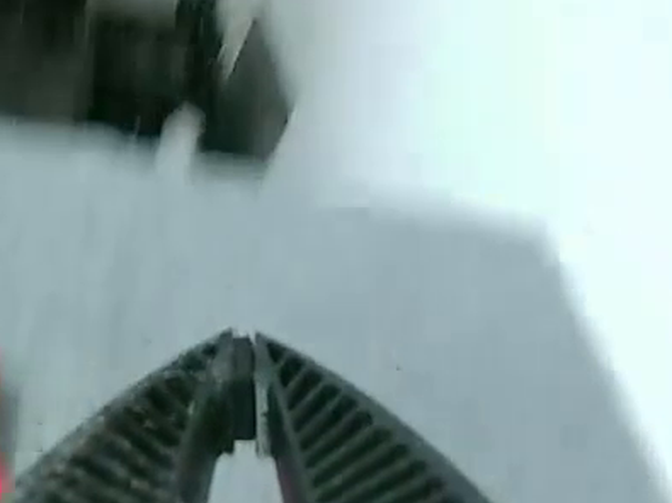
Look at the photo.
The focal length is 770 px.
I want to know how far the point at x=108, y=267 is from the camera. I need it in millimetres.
481 millimeters
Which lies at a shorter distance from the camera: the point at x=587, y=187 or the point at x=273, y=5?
The point at x=587, y=187
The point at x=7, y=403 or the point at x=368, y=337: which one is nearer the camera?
The point at x=7, y=403
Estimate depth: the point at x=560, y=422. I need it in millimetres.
519 millimeters
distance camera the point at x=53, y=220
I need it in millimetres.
492 millimeters
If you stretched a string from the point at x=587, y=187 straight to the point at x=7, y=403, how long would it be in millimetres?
439 millimeters
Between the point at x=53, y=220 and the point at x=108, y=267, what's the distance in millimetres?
51 millimeters
